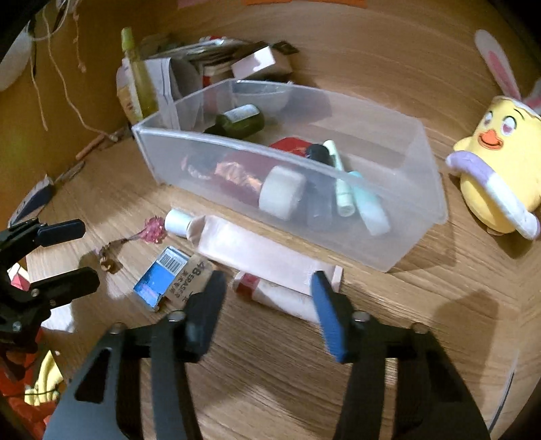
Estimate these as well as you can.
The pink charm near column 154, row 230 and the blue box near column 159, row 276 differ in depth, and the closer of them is the blue box.
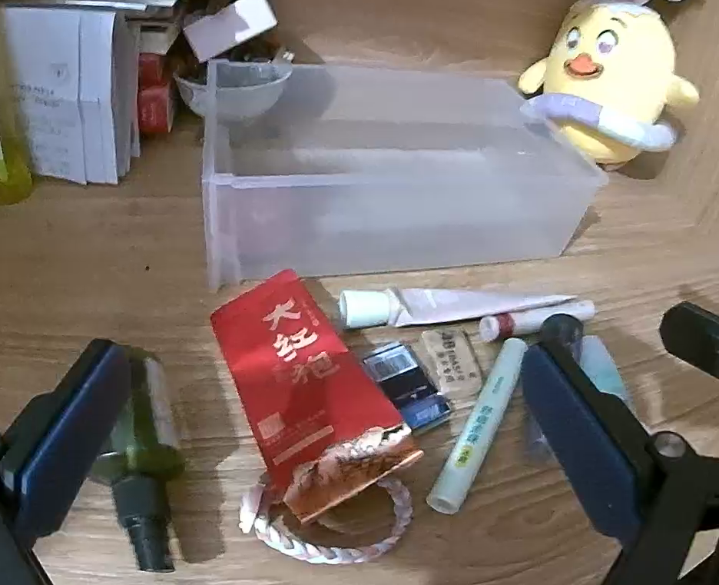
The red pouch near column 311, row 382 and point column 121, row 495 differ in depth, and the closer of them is point column 121, row 495.
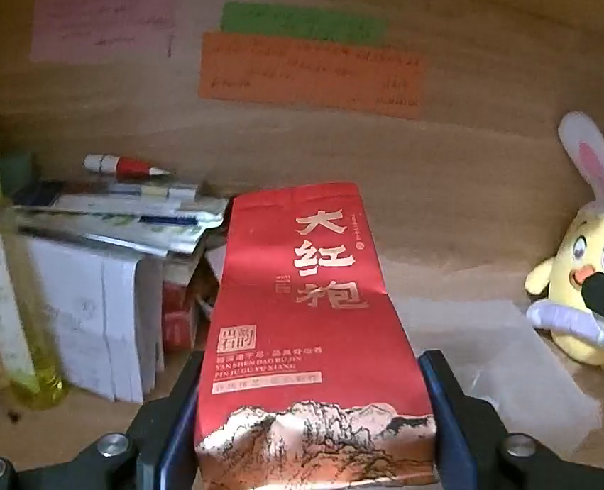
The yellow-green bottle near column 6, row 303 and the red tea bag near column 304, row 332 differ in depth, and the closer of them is the red tea bag.
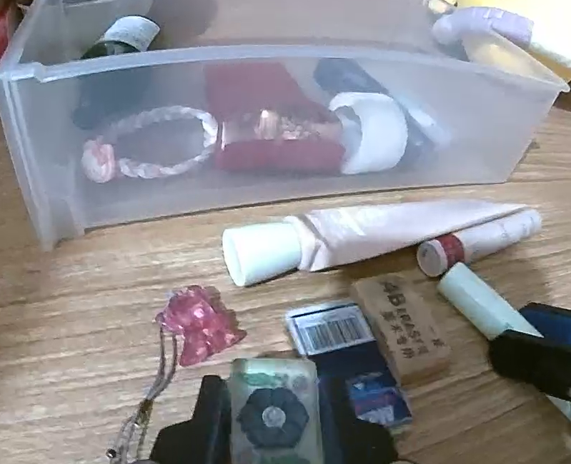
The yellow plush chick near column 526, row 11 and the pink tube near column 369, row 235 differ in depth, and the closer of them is the pink tube.
